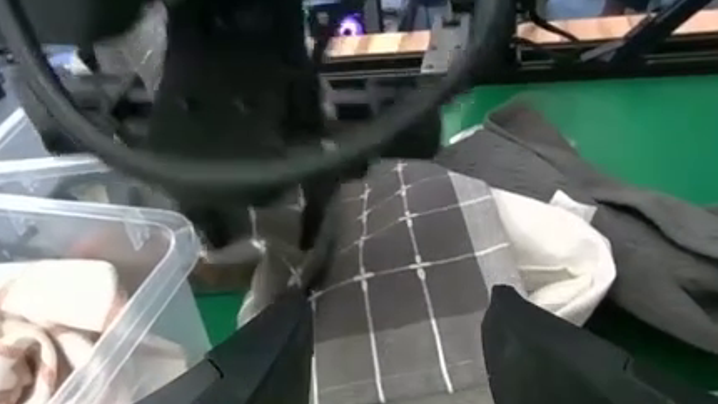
Is the spot at (652, 72) in excess of 300 millimeters from the lens? Write 1 for yes and 0 for no.

1

Is the spot at (149, 291) in excess of 410 millimeters from the lens? Write 1 for yes and 0 for no.

0

Is the spot at (660, 394) in excess of 150 millimeters from the lens? Write 1 for yes and 0 for no.

0

Is the spot at (535, 176) in excess of 500 millimeters from the lens? Write 1 for yes and 0 for no.

0

